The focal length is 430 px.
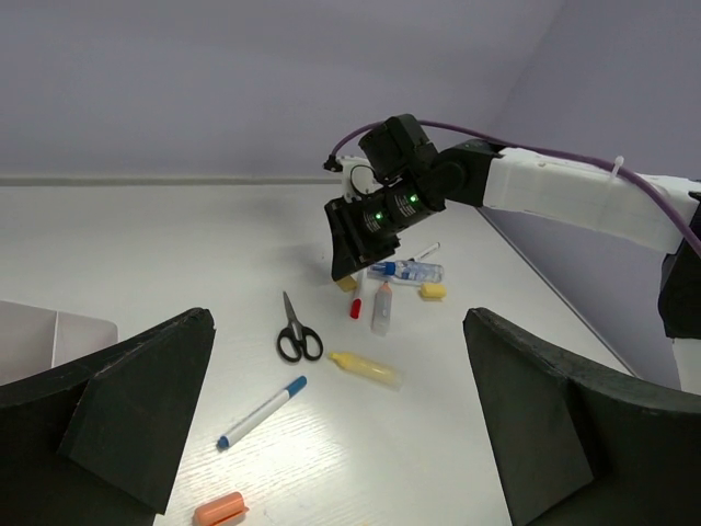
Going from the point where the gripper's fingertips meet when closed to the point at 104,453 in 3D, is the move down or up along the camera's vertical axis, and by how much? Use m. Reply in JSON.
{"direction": "down", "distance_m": 0.022}

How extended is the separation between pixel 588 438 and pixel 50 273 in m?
0.572

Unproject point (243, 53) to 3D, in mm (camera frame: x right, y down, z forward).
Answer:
(-162, -319, 627)

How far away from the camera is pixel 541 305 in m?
0.794

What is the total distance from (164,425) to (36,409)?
0.049 metres

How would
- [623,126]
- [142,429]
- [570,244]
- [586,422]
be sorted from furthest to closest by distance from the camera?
[570,244], [623,126], [142,429], [586,422]

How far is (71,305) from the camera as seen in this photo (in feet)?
1.549

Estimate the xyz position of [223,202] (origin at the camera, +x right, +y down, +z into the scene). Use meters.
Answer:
(-0.209, -0.108, 0.688)

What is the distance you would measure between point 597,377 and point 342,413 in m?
0.442

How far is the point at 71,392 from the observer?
0.079 meters

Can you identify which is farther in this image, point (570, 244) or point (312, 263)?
point (570, 244)

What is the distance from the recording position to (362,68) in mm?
735

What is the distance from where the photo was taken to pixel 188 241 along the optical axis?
0.601m

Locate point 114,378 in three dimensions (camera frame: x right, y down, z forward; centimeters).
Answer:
(-5.1, 2.3, 9.1)

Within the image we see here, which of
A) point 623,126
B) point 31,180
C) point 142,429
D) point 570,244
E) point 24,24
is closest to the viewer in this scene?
point 142,429

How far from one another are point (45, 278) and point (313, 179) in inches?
19.23

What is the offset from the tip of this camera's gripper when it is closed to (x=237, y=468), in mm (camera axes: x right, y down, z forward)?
(-108, 177, 264)

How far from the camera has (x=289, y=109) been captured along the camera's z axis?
2.392ft

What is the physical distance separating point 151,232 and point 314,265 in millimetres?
234

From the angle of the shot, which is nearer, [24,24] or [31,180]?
[24,24]

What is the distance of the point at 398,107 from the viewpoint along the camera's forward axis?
833mm

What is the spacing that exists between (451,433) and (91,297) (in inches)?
18.00

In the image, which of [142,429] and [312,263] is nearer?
[142,429]

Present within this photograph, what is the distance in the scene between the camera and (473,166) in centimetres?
42.9

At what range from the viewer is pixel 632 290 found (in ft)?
2.549

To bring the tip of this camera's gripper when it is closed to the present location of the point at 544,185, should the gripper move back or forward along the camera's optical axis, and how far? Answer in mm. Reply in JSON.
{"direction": "forward", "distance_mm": 253}

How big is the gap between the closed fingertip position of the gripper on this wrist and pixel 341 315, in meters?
0.458
